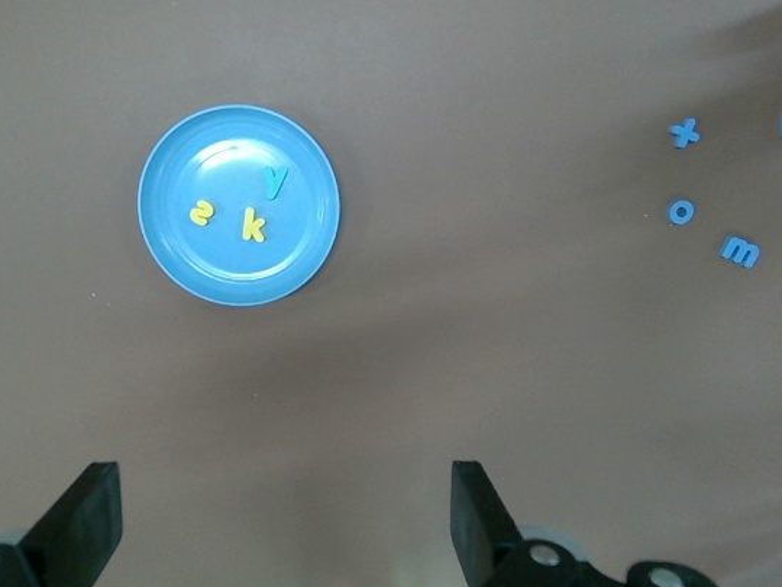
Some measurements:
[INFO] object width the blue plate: 200mm.
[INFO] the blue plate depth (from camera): 556mm.
